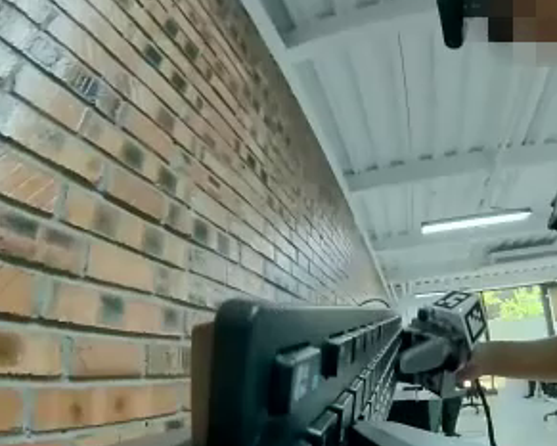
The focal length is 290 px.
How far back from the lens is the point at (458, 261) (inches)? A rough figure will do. approx. 192 inches
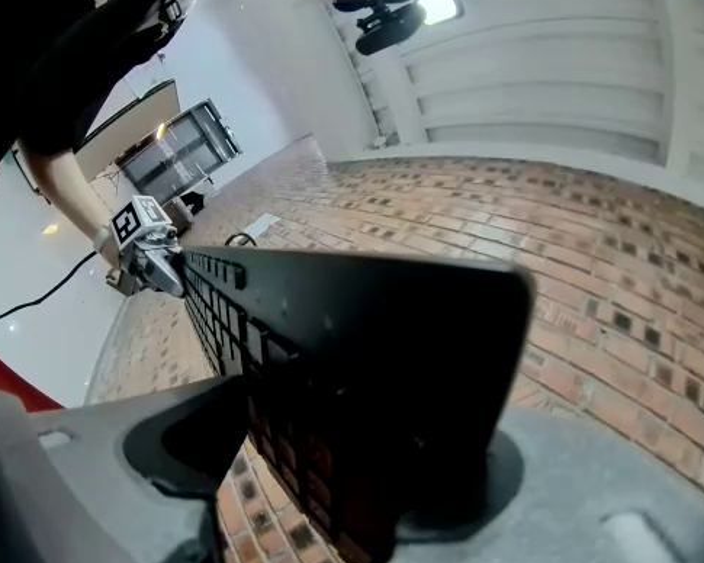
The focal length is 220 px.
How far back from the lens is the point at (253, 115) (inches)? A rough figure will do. approx. 171 inches
